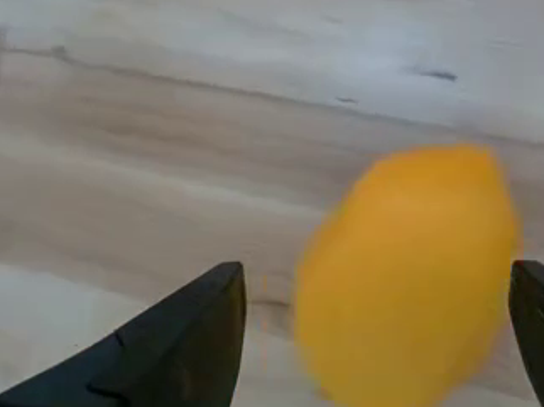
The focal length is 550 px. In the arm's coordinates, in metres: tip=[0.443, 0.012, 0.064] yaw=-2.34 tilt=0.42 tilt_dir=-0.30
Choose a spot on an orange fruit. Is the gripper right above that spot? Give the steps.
Orange fruit: at (401, 276)
Where the gripper would land: (390, 273)
Offset right in the image ≈ 0.002 m
Offset up in the image ≈ -0.001 m
Image right, in the arm's axes = (cos(yaw), sin(yaw)) = (cos(-2.34), sin(-2.34)) = (-0.696, -0.718)
Image up, in the arm's axes = (-sin(yaw), cos(yaw)) = (0.718, -0.696)
Move = offset right · image right + offset up · image up = 0.002 · (-0.696, -0.718) + (-0.001) · (0.718, -0.696) = (-0.002, -0.001) m
New position = tip + move = (0.443, 0.012) + (-0.002, -0.001) = (0.441, 0.011) m
Distance to move = √((-0.002)² + (-0.001)²) = 0.002 m
Lined up (within 0.02 m)? 0.002 < 0.02, so yes
